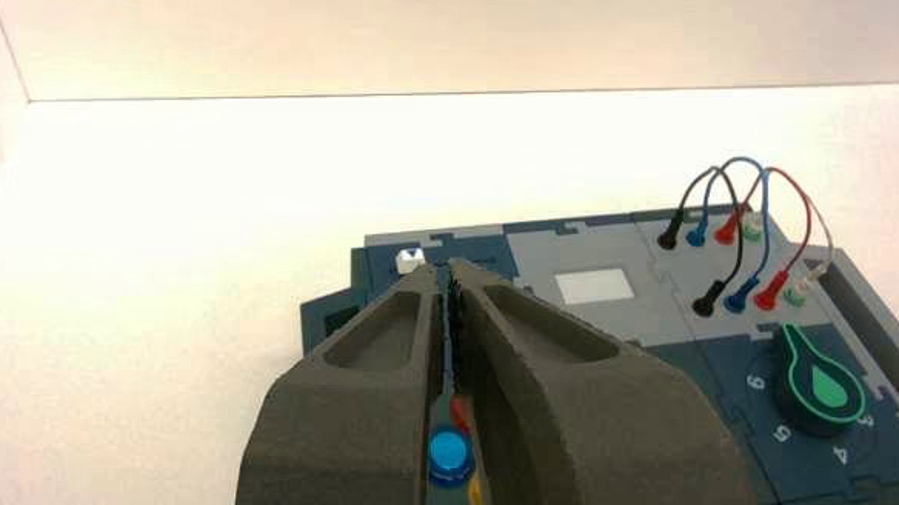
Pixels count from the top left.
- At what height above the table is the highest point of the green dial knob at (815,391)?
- 0.109 m.
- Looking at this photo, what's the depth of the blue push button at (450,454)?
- 0.373 m.
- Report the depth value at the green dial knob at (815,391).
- 0.377 m.
